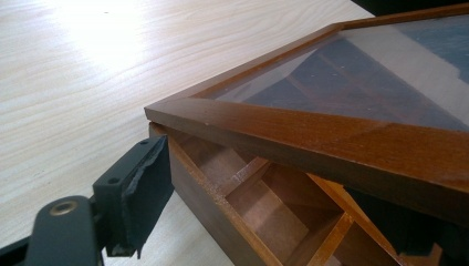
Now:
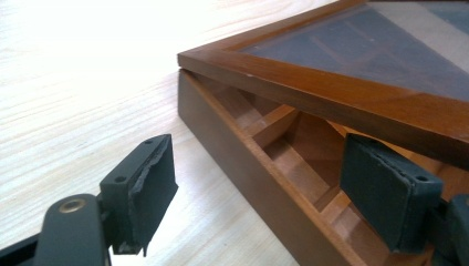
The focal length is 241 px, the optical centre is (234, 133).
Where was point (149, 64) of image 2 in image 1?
[114, 87]
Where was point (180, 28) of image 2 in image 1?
[147, 48]
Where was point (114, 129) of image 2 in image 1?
[74, 155]
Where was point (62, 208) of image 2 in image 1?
on the gripper
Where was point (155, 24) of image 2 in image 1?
[121, 46]
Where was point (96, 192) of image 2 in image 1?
hidden
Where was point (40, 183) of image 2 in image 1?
out of view
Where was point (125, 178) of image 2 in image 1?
on the gripper
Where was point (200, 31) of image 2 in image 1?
[167, 51]
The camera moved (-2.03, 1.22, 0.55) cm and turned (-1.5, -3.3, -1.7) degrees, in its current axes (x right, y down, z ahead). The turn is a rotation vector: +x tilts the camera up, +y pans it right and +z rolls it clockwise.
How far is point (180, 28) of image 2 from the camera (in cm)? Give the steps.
In image 1: (147, 48)
Lens distortion: small
Without the rotation = (147, 48) rotated by (1.5, 3.3, 1.7) degrees = (164, 40)
Parallax in x = 164 − 180 = -16 px
Pixels from centre = 164 − 234 = -70 px
Depth = (focal length × move right − pixels from centre × move ahead) ÷ parallax = (241 × (-2.03) − (-70) × 0.55) ÷ (-16) = (-489.23 − (-38.5)) ÷ (-16) = -450.73 ÷ (-16) = 28.2 cm
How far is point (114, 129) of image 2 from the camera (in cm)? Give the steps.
In image 1: (74, 155)
Lens distortion: small
Without the rotation = (74, 155) rotated by (1.5, 3.3, 1.7) degrees = (93, 144)
Parallax in x = 93 − 114 = -21 px
Pixels from centre = 93 − 234 = -141 px
Depth = (focal length × move right − pixels from centre × move ahead) ÷ parallax = (241 × (-2.03) − (-141) × 0.55) ÷ (-21) = (-489.23 − (-77.55)) ÷ (-21) = -411.68 ÷ (-21) = 19.6 cm
